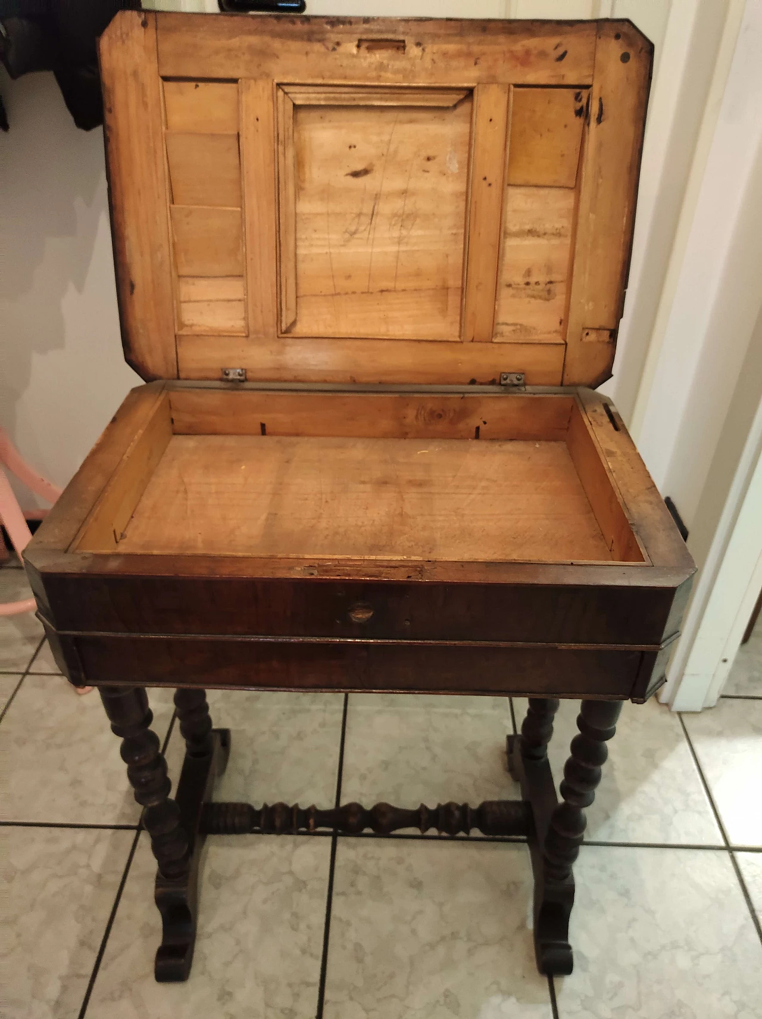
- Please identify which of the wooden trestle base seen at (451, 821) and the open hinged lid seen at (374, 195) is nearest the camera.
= open hinged lid
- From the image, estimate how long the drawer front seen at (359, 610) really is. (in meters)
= 0.521
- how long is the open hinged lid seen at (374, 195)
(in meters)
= 0.528
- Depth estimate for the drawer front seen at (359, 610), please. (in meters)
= 0.874
